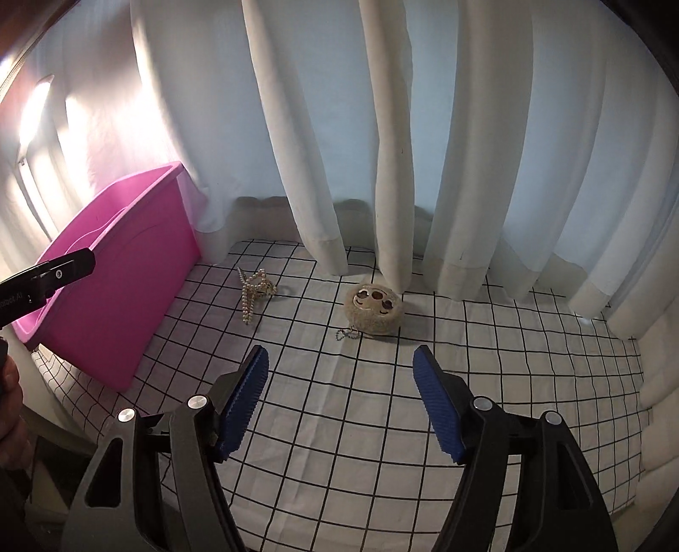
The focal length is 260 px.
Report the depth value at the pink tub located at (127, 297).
about 26.4 cm
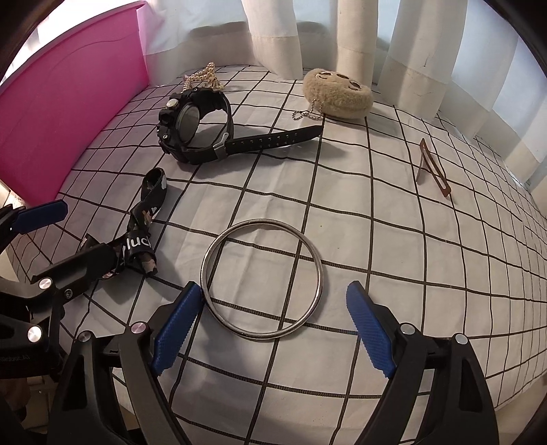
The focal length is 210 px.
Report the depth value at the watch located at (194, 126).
about 16.4 cm
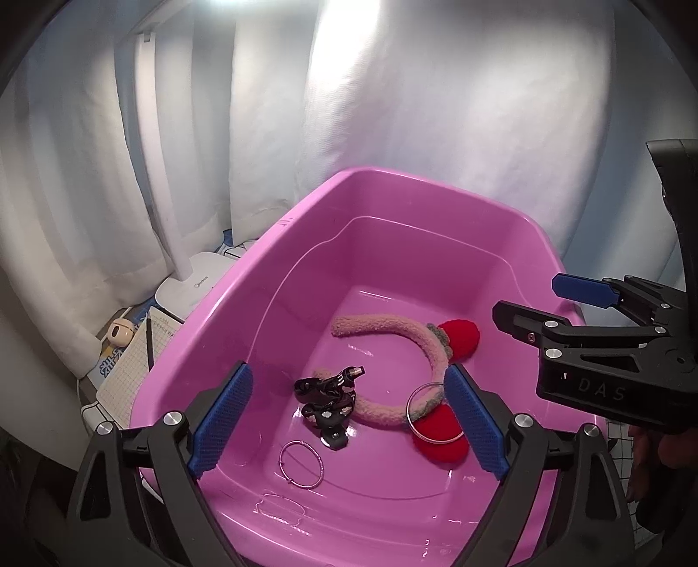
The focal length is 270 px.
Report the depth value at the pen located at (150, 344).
about 29.6 cm
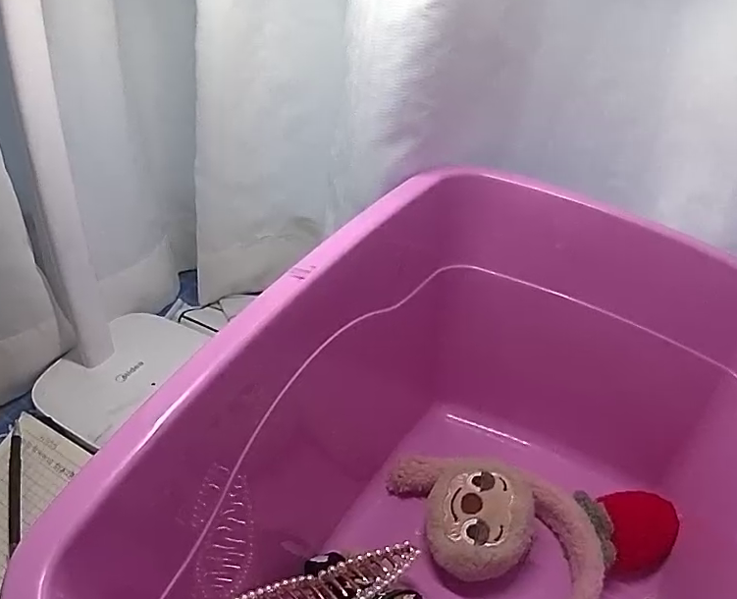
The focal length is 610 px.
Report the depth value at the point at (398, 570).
about 29.3 cm
